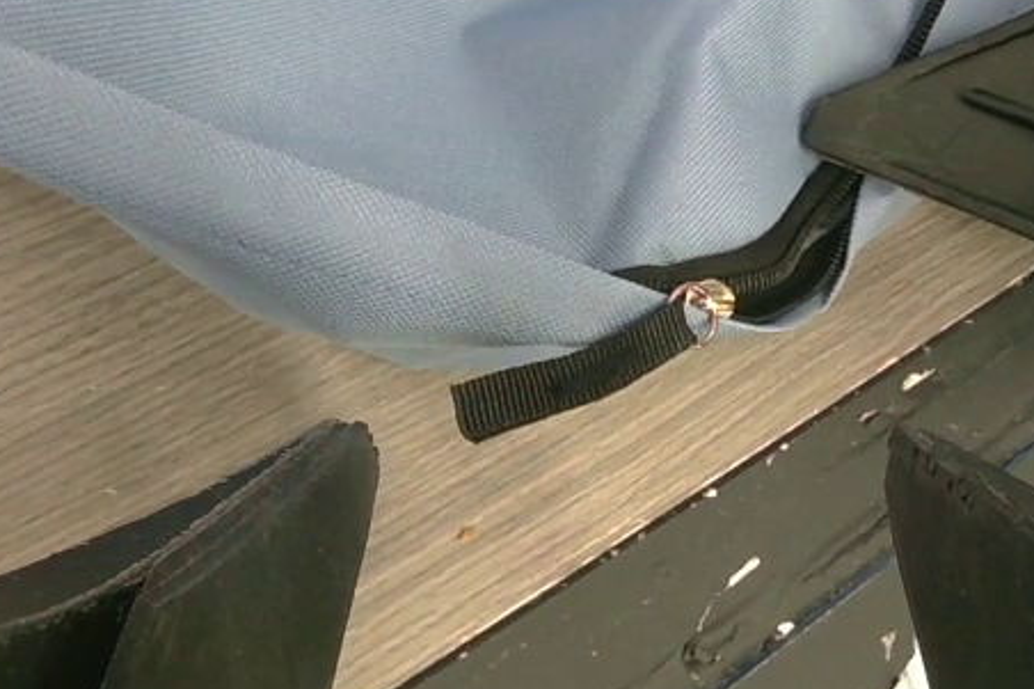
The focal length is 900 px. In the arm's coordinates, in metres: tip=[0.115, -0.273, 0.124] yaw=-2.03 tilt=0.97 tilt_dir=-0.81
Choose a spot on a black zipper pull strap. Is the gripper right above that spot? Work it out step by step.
Black zipper pull strap: pixel (502, 401)
Spot straight below the gripper: (453, 405)
Error right in the picture ≈ -0.013 m (measured parallel to the ground, though from here the point appears right of the landing spot)
Error up in the picture ≈ 0.007 m
Picture right, in the arm's axes = (cos(yaw), sin(yaw)) = (cos(-2.03), sin(-2.03)) = (-0.443, -0.896)
Picture up, in the arm's axes = (-sin(yaw), cos(yaw)) = (0.896, -0.443)
Move = error right × picture right + error up × picture up = -0.013 × (-0.443, -0.896) + 0.007 × (0.896, -0.443) = (0.012, 0.009) m
New position = tip + move = (0.115, -0.273) + (0.012, 0.009) = (0.127, -0.264) m
Distance to move = √(0.012² + 0.009²) = 0.015 m
Lined up (within 0.02 m)? 0.015 < 0.02, so yes
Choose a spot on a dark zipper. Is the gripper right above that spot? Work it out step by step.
Dark zipper: pixel (751, 284)
Spot straight below the gripper: (453, 405)
Error right in the picture ≈ 0.038 m
Error up in the picture ≈ 0.030 m
Picture right, in the arm's axes = (cos(yaw), sin(yaw)) = (cos(-2.03), sin(-2.03)) = (-0.443, -0.896)
Picture up, in the arm's axes = (-sin(yaw), cos(yaw)) = (0.896, -0.443)
Move = error right × picture right + error up × picture up = 0.038 × (-0.443, -0.896) + 0.030 × (0.896, -0.443) = (0.010, -0.047) m
New position = tip + move = (0.115, -0.273) + (0.010, -0.047) = (0.125, -0.320) m
Distance to move = √(0.010² + (-0.047)²) = 0.048 m
Lined up (within 0.02 m)? 0.048 ≥ 0.02, so no
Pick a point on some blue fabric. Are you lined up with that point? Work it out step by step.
Blue fabric: pixel (410, 58)
Spot straight below the gripper: (453, 405)
Error right in the picture ≈ -0.020 m
Error up in the picture ≈ 0.083 m
Picture right, in the arm's axes = (cos(yaw), sin(yaw)) = (cos(-2.03), sin(-2.03)) = (-0.443, -0.896)
Picture up, in the arm's axes = (-sin(yaw), cos(yaw)) = (0.896, -0.443)
Move = error right × picture right + error up × picture up = -0.020 × (-0.443, -0.896) + 0.083 × (0.896, -0.443) = (0.083, -0.019) m
New position = tip + move = (0.115, -0.273) + (0.083, -0.019) = (0.198, -0.292) m
Distance to move = √(0.083² + (-0.019)²) = 0.085 m
Lined up (within 0.02 m)? 0.085 ≥ 0.02, so no
